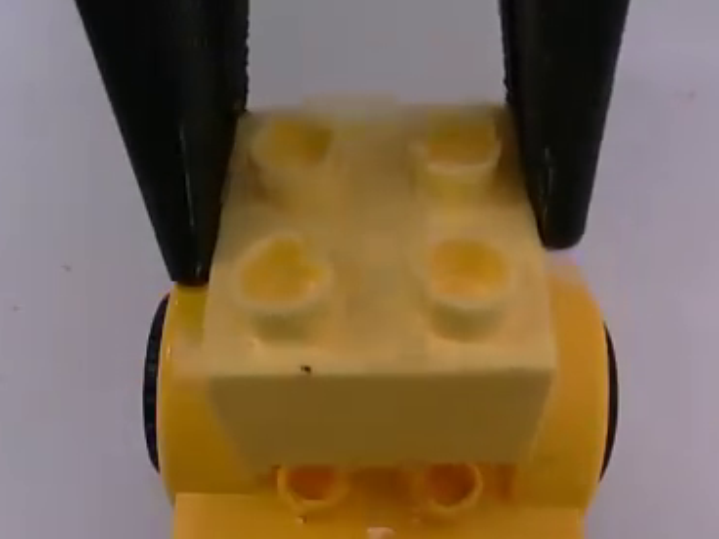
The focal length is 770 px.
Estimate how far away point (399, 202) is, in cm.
7.8
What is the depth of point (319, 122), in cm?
8.2
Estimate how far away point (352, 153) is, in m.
0.081
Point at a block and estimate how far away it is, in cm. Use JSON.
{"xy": [380, 321], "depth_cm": 7.2}
